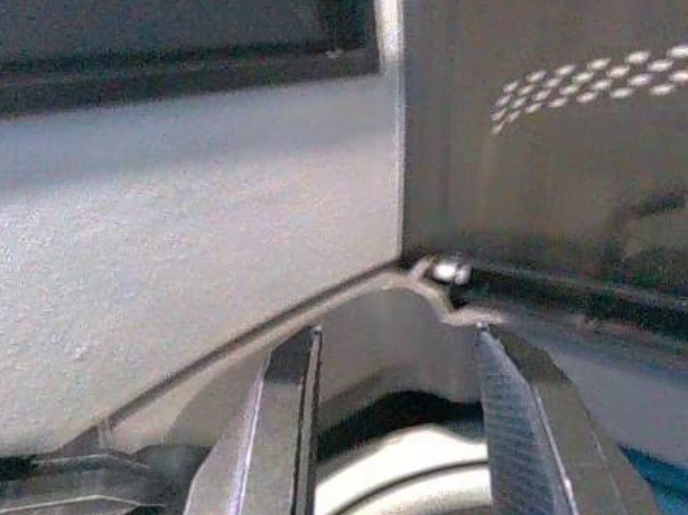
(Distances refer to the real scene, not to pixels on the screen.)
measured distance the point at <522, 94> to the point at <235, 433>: 37 cm
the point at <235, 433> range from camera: 8 cm
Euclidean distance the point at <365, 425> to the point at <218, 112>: 29 cm
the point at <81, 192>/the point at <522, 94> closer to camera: the point at <522, 94>
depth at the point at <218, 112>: 55 cm
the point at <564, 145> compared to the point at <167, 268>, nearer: the point at <564, 145>
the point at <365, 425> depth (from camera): 46 cm
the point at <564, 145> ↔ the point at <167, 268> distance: 33 cm
